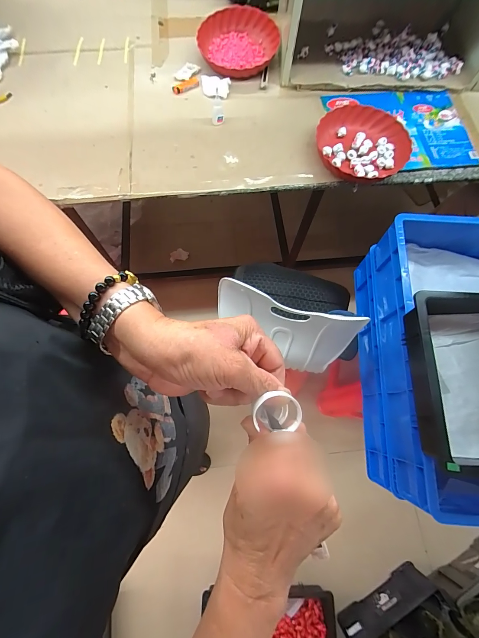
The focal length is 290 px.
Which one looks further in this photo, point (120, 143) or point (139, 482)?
point (120, 143)

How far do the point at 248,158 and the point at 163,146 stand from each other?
0.229 metres

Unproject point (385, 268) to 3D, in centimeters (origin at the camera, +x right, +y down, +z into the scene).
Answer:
(39.3, -13.6, 77.1)

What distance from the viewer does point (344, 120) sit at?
0.794m

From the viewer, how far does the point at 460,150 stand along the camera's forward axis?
2.653 feet

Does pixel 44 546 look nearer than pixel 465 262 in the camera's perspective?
Yes

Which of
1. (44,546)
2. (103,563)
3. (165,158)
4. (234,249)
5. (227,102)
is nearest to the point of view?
(44,546)

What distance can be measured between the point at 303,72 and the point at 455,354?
35.97 inches

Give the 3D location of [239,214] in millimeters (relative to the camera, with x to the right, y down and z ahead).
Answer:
(1, -540, 1474)

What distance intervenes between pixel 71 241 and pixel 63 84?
3.164ft

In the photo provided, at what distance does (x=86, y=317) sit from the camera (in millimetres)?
215

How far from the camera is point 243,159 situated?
777 mm

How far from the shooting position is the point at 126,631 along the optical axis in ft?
3.165

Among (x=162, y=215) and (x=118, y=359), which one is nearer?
(x=118, y=359)

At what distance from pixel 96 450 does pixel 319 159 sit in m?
0.814

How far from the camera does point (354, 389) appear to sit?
3.345ft

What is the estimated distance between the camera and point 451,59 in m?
0.880

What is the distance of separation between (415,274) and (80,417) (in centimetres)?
85.1

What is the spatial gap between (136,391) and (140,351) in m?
0.098

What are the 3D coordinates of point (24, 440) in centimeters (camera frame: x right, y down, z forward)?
(-11.7, 6.6, 15.5)

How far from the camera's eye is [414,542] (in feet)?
3.602

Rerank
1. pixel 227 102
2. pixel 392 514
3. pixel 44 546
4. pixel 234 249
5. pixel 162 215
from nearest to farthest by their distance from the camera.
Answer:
1. pixel 44 546
2. pixel 227 102
3. pixel 392 514
4. pixel 162 215
5. pixel 234 249

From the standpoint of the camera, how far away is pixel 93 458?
195mm
